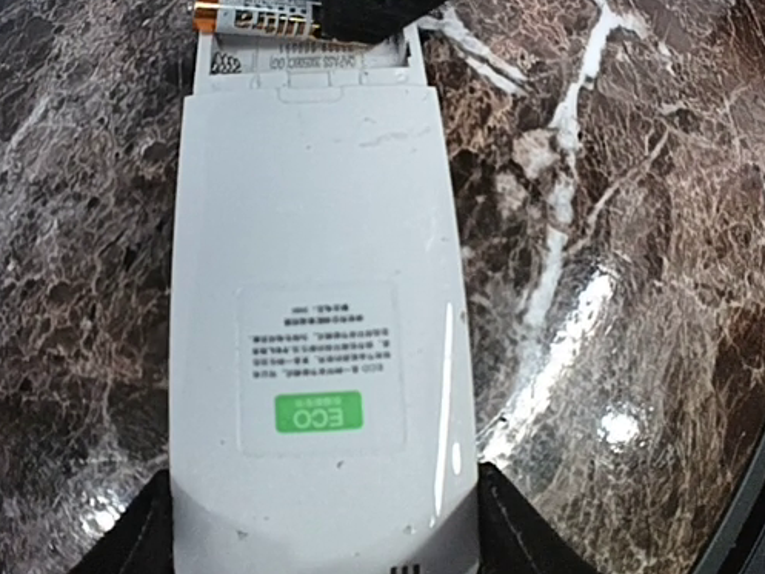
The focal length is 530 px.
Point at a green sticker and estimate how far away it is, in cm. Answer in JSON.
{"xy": [302, 413], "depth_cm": 8.6}
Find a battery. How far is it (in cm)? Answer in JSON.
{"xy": [220, 13], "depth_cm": 11.2}
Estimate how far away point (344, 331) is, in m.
0.090
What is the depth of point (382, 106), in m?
0.107
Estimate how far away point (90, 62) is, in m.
0.132
